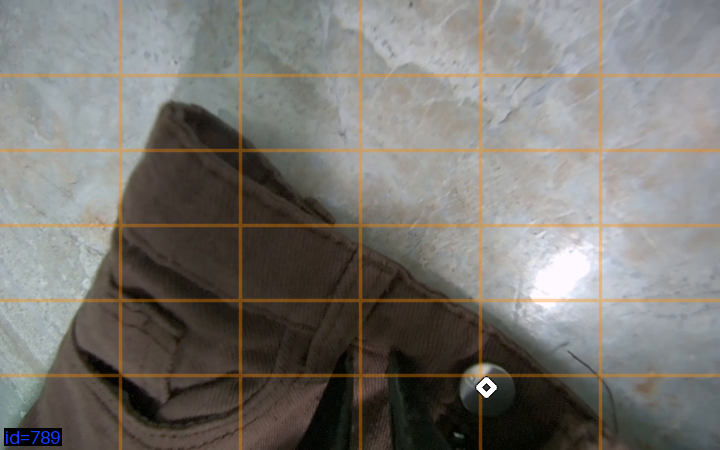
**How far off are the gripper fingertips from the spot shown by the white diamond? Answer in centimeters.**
4.1 centimeters

